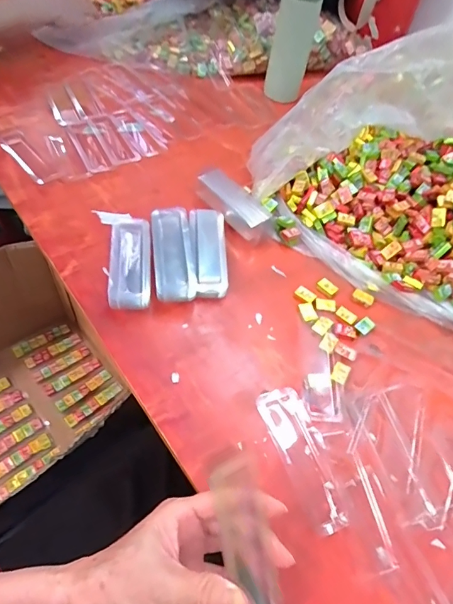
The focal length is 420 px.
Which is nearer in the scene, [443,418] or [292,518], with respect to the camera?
[292,518]

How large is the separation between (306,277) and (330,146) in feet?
0.769

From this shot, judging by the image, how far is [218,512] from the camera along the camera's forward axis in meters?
0.321

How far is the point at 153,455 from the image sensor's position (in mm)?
588

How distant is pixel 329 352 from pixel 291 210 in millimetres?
242

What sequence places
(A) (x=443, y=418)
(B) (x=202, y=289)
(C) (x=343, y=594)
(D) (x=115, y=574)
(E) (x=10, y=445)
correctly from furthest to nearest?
(E) (x=10, y=445) > (B) (x=202, y=289) > (A) (x=443, y=418) > (C) (x=343, y=594) > (D) (x=115, y=574)

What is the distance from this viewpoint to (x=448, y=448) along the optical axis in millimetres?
436

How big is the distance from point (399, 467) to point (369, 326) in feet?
0.561

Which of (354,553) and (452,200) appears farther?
(452,200)

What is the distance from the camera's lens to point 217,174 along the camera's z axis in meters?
0.632

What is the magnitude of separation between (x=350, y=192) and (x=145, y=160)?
0.321 metres

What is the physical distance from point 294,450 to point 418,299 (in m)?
0.270

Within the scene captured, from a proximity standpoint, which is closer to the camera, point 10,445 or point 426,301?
point 426,301

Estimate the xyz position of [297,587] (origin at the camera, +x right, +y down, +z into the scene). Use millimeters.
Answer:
(60, 240, 354)

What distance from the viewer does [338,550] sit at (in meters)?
0.370

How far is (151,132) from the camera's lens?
30.71 inches

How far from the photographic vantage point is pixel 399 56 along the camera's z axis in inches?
20.95

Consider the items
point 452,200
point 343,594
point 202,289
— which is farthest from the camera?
point 452,200

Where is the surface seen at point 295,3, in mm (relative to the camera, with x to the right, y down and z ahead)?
(121, -524, 742)

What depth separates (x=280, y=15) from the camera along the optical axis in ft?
2.507

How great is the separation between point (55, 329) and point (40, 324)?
3.7 centimetres

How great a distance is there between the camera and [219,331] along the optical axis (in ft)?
1.667

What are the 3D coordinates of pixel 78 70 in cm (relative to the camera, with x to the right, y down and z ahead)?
(-27.5, -43.0, 78.3)
